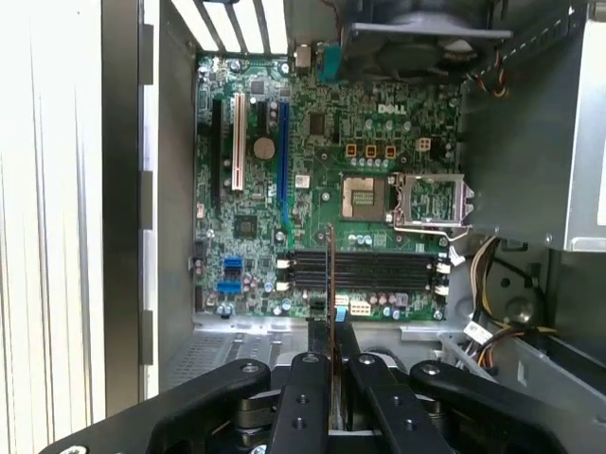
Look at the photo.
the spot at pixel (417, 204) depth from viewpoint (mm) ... 358
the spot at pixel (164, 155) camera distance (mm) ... 282
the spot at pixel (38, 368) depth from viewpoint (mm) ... 380
